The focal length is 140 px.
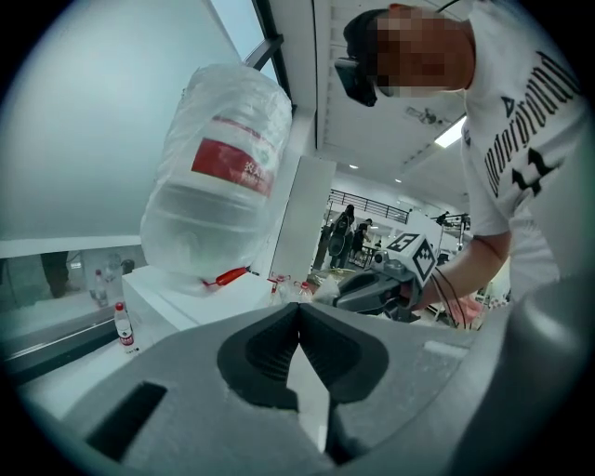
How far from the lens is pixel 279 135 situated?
0.862 ft

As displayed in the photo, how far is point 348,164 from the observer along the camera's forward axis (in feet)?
9.09

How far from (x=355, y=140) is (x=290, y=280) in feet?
8.77

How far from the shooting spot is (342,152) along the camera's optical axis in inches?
105.75

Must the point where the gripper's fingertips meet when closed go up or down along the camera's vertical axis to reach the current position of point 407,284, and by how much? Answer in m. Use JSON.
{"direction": "down", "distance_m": 0.024}

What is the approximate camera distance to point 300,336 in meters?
0.10

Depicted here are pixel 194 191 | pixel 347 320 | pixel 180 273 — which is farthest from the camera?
pixel 180 273

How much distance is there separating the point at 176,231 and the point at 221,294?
0.16 meters

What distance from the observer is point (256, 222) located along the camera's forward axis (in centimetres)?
27.7

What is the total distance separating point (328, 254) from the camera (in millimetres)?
2968

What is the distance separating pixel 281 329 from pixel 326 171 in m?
1.63

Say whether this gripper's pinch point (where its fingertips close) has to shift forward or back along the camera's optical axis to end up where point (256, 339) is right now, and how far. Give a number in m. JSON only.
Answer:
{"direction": "back", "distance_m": 0.052}

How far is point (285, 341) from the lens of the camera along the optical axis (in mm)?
82

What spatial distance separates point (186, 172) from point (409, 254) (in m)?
0.36

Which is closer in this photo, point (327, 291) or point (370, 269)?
point (327, 291)

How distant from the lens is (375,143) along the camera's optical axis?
2.12 meters

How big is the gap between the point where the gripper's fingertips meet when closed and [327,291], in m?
0.11

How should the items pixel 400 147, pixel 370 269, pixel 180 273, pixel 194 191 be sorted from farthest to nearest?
pixel 400 147, pixel 370 269, pixel 180 273, pixel 194 191

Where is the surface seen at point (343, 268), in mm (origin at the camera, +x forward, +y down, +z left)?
(2905, 715, -1008)

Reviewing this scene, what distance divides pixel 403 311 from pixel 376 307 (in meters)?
0.07

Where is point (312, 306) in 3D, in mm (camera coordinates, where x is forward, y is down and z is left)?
(102, 56, -12)

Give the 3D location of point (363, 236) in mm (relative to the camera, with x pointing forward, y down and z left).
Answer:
(4337, 47, -2196)

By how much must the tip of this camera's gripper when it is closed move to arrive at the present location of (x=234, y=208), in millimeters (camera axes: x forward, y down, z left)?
(112, -98, 112)

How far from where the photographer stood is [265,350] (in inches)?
2.46

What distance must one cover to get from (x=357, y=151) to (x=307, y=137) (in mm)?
1610

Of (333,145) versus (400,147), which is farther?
(333,145)
